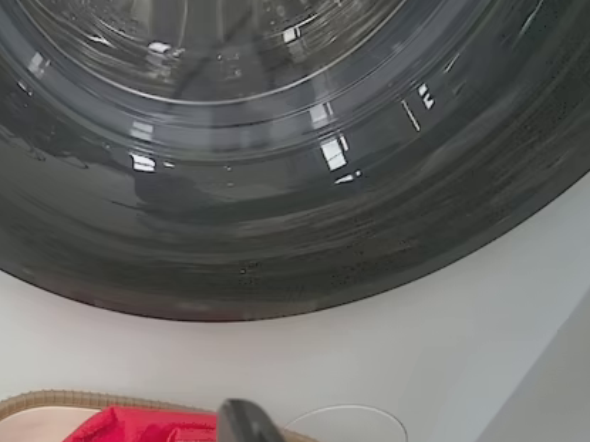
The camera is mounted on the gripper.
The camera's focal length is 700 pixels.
How much distance separates the camera from the spot at (277, 310)? Use centimeters. Reply in plain English.
=> Along the camera's viewing axis, the spot at (277, 310) is 47.9 centimetres out.
If I drew a straight line from the spot at (277, 310) to the spot at (432, 66), how long would it be? Use centimeters. Reply in plain English.
=> The real-world distance between the spot at (277, 310) and the spot at (432, 66) is approximately 17.3 centimetres.
What's the distance to the spot at (432, 66) from the camera position? Use centimeters. Reply in plain English.
=> In this image, the depth of the spot at (432, 66) is roughly 45.6 centimetres.
How far does the camera sit from the spot at (172, 257)? Use centimeters. Reply in plain English.
=> From the lens, the spot at (172, 257) is about 45.3 centimetres away.
The spot at (181, 429) and the spot at (172, 257): distance? Use centimeters. Reply in plain English.
=> The real-world distance between the spot at (181, 429) and the spot at (172, 257) is approximately 11.6 centimetres.
